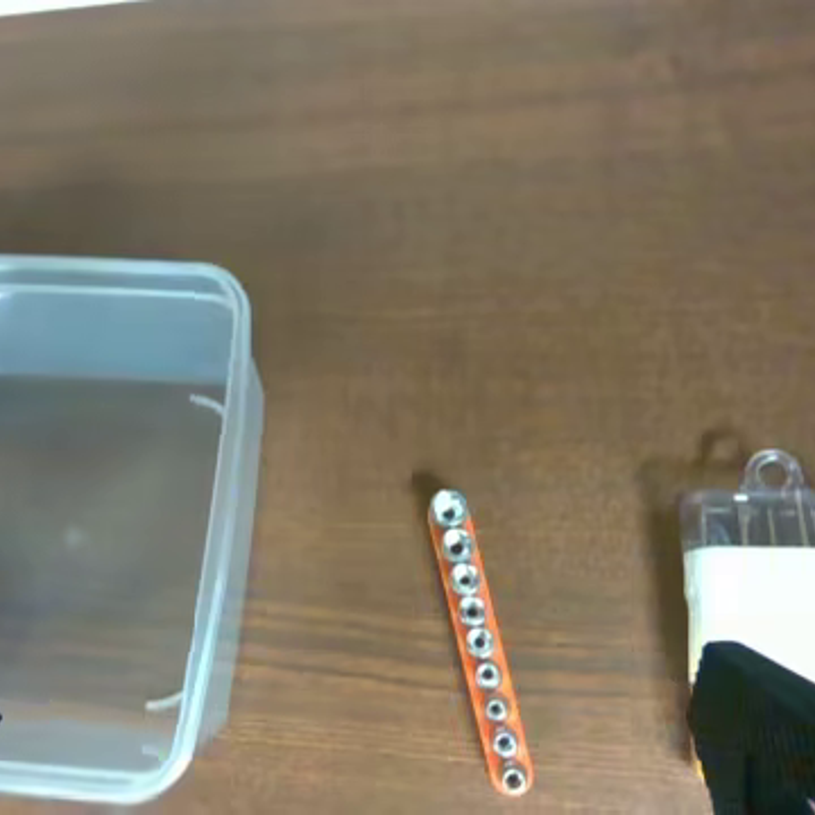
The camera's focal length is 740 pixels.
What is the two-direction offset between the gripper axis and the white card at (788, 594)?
16.6 cm to the right and 10.3 cm down.

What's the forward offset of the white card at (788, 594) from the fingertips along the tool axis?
About 14.4 cm.

